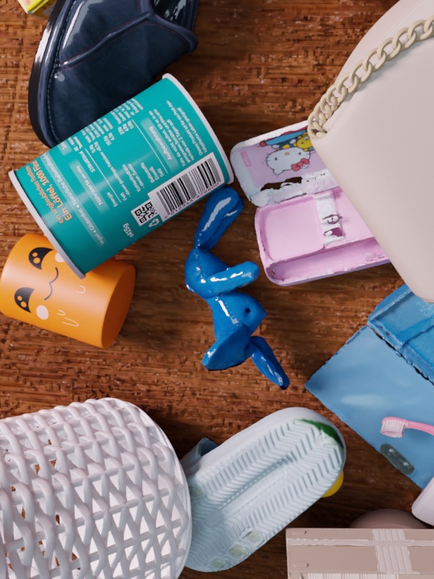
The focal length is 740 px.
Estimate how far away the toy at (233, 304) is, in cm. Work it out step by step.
Edges: (227, 186), (279, 387)
Real span ≈ 17.4 cm
Span in the image = √((279 − 227)² + (387 − 186)²) = 208 px
Distance from the camera = focal length × real span / span in the image = 740 × 17.4 / 208 = 61.9 cm
